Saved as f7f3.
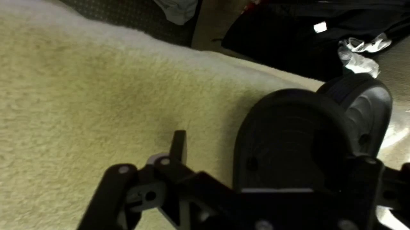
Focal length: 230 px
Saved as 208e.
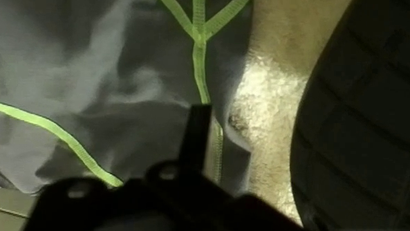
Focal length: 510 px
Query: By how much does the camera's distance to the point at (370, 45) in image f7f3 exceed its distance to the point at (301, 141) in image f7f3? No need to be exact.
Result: Approximately 627 mm.
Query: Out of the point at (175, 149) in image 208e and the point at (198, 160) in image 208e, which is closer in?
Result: the point at (198, 160) in image 208e
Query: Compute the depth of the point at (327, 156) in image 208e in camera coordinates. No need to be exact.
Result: It's roughly 203 mm from the lens.
